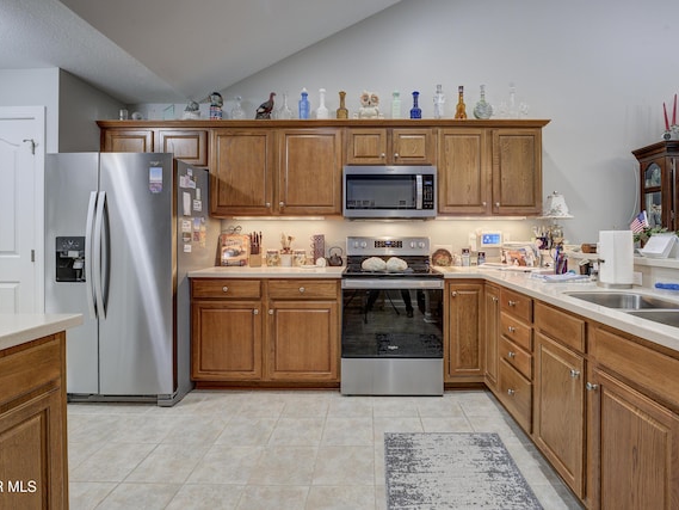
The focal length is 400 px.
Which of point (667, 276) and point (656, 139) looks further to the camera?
point (656, 139)

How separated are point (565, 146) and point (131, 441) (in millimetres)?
4031

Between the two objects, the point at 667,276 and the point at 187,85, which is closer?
the point at 667,276

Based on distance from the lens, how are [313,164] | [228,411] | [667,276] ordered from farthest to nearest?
[313,164] → [228,411] → [667,276]

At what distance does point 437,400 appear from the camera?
288 cm

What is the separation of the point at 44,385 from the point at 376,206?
2517mm

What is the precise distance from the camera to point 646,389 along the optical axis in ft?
3.91

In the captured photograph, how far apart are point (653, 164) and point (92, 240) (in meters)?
4.44

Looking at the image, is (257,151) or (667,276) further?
(257,151)

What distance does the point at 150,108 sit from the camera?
3.78 meters

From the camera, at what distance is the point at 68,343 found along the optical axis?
9.49 feet

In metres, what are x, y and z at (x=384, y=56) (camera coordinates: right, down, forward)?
(0.42, -1.82, 3.66)

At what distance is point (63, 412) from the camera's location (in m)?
1.28

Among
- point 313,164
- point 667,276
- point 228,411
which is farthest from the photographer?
point 313,164

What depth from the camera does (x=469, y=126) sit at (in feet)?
10.7

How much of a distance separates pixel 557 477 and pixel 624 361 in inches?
37.2

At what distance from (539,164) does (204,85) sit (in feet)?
9.67

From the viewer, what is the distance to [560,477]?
6.11 feet

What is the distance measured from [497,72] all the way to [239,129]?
2.37m

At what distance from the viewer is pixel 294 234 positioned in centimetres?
370

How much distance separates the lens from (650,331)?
3.73ft

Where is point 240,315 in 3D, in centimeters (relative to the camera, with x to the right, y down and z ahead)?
(-75, 46, 308)

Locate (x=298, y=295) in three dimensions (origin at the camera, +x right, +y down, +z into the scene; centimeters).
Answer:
(-30, 31, 306)
